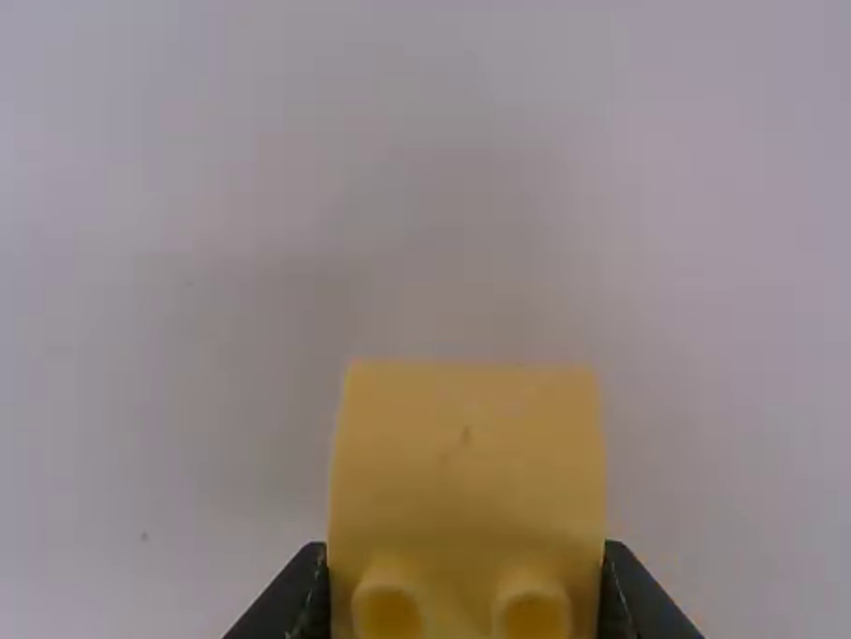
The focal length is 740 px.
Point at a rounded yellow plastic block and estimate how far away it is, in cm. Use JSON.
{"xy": [468, 467], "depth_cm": 8.2}
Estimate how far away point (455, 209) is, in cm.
13.4
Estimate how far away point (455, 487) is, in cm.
8.1
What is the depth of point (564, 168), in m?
0.132
